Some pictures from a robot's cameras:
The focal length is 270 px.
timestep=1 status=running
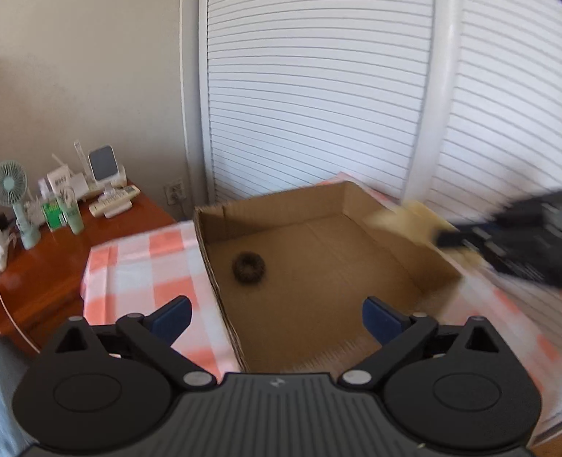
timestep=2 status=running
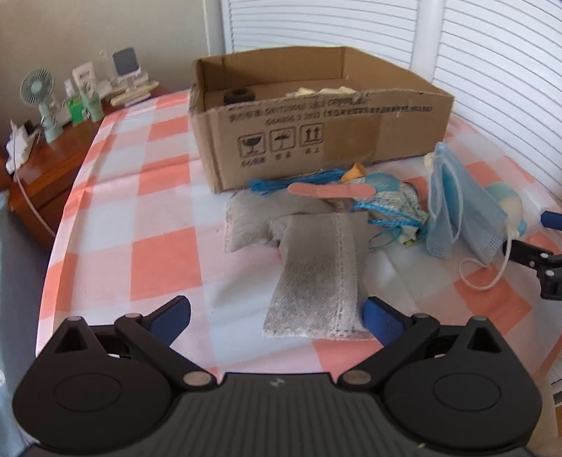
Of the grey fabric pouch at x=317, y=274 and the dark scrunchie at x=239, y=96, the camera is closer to the grey fabric pouch.
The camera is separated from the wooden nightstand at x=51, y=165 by 40.6 cm.
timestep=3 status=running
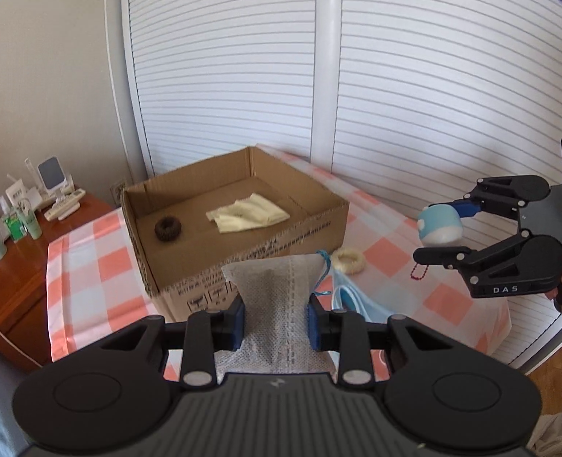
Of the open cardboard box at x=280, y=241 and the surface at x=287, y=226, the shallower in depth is the open cardboard box at x=280, y=241.
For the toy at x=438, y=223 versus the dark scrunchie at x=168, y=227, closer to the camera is the toy.
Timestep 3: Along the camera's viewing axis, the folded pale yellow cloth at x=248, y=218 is 39.7 cm out.
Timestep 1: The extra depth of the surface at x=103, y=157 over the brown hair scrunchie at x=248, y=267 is 19.2 cm.
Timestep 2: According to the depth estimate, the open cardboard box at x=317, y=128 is 20.4 cm from the camera.
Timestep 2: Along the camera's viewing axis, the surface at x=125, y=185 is 24.4 cm out.
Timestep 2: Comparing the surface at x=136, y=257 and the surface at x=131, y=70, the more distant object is the surface at x=131, y=70.
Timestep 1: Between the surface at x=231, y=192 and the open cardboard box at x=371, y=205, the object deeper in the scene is the surface at x=231, y=192.
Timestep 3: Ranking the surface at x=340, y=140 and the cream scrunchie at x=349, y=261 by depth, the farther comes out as the surface at x=340, y=140.
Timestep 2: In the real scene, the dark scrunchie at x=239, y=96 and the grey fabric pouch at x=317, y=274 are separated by 25.6 cm, point to point.
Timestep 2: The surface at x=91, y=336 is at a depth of 6.7 cm.
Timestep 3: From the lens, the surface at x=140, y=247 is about 31.3 cm away.
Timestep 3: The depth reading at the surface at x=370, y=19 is 35.0 cm.
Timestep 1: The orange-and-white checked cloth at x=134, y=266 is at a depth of 34.8 cm.
